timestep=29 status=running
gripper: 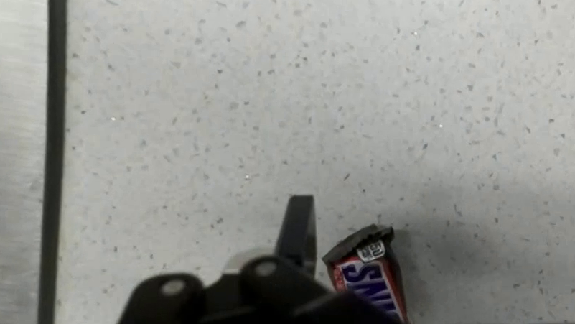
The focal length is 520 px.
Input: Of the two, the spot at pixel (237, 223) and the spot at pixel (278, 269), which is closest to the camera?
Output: the spot at pixel (278, 269)
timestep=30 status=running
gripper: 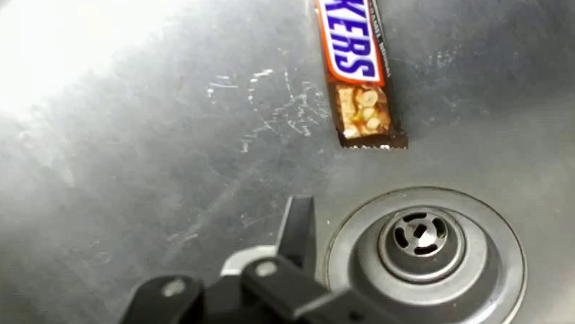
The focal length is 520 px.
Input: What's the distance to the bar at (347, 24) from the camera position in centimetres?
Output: 22.7 cm
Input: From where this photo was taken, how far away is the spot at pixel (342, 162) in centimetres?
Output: 27.4 cm
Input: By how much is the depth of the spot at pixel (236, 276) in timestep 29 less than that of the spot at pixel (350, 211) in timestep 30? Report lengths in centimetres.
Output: 16.5 cm
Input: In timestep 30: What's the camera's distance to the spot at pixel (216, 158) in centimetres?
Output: 28.4 cm
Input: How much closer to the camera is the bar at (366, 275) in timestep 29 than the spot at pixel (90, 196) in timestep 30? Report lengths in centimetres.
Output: 6.6 cm
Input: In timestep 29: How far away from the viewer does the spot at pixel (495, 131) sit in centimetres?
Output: 24.0 cm
